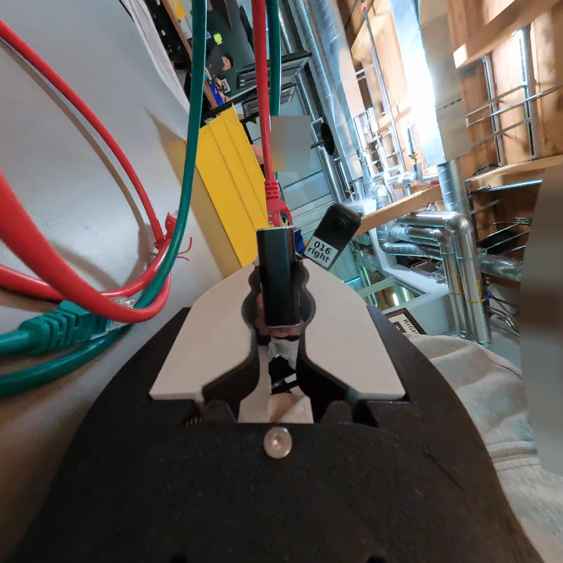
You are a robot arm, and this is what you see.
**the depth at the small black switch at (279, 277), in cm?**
13.0

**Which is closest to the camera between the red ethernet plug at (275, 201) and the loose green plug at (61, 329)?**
loose green plug

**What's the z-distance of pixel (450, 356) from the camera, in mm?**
366

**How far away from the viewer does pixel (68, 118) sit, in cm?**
14.3

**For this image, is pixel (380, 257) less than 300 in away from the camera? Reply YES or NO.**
YES

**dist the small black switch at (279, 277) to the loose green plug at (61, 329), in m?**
0.091

